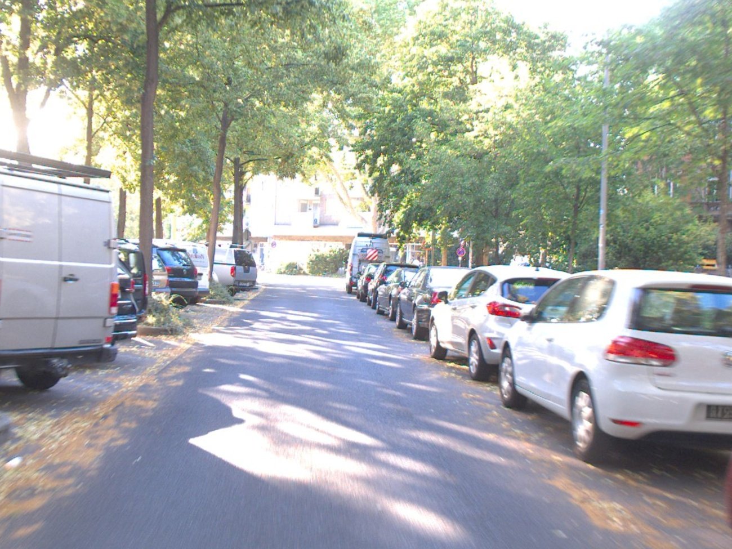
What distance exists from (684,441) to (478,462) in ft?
4.97

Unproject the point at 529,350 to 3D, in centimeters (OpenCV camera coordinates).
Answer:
(162, 72, 921)

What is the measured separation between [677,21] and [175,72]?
18.0 m

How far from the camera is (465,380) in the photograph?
11.7 metres

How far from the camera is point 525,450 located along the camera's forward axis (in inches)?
299

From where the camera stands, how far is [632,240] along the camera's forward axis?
24.5 meters

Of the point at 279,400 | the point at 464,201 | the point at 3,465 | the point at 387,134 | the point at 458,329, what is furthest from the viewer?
the point at 387,134

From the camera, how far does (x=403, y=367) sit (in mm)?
12763

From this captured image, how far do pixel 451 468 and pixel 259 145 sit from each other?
34370 mm

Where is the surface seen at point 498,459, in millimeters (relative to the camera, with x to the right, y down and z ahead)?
(1011, 1345, 7076)

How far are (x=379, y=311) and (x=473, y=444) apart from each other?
60.8 ft

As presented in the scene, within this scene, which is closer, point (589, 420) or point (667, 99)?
point (589, 420)

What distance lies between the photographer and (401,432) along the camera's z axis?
7982 mm

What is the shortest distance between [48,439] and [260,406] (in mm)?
2417

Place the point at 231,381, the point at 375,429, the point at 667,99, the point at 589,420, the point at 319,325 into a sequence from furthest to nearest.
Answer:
1. the point at 319,325
2. the point at 667,99
3. the point at 231,381
4. the point at 375,429
5. the point at 589,420

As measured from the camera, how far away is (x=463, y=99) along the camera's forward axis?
3616cm

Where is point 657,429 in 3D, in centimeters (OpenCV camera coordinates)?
(213, 108, 685)

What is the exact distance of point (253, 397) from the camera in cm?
968

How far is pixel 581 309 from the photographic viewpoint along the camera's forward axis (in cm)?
806

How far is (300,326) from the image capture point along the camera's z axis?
1954cm

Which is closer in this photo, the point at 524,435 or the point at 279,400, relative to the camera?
the point at 524,435

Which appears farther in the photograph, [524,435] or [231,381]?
[231,381]

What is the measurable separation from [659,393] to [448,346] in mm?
7398
